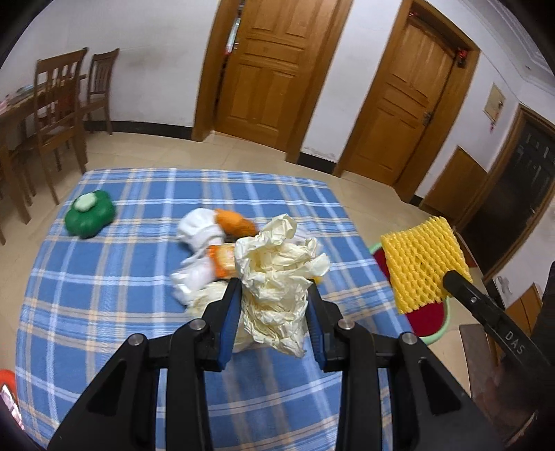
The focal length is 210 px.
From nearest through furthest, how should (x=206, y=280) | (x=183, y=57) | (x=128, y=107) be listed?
(x=206, y=280)
(x=183, y=57)
(x=128, y=107)

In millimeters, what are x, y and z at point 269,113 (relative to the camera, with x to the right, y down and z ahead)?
(-53, -1088, 1796)

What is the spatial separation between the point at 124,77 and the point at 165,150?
38.09 inches

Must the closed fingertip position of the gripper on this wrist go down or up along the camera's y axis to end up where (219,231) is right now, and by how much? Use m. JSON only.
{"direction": "up", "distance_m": 0.032}

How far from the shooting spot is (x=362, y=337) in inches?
2.68

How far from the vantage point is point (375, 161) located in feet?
6.668

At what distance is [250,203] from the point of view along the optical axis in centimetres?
37.1

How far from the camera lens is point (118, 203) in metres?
0.286

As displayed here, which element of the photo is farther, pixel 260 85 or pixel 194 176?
pixel 260 85

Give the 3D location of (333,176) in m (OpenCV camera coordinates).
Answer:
(0.546, -0.498, 1.910)

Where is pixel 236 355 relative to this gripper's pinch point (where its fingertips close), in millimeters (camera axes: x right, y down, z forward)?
(-40, 94, 57)

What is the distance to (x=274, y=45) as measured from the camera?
1.352 meters

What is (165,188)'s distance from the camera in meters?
0.344

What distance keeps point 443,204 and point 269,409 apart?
2802 mm

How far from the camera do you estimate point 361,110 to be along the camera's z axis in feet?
4.862

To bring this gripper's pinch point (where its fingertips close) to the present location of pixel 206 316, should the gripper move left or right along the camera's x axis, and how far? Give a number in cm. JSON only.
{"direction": "left", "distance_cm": 3.1}

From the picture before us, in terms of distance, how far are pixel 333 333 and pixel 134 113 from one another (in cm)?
231.4

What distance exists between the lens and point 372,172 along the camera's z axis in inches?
83.45

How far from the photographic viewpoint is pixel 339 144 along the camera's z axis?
1.725 m

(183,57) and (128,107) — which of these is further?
(128,107)

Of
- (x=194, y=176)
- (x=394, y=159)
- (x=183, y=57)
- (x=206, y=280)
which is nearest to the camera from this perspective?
(x=206, y=280)

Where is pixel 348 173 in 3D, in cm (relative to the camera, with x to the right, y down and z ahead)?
(75.7, -58.4, 207.8)

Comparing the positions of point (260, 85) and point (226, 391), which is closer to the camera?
point (226, 391)

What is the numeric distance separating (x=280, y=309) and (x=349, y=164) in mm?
2219

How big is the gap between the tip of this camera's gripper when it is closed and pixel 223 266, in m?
0.094

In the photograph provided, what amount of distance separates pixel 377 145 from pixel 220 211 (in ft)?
7.081

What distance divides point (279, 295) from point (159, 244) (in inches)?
8.90
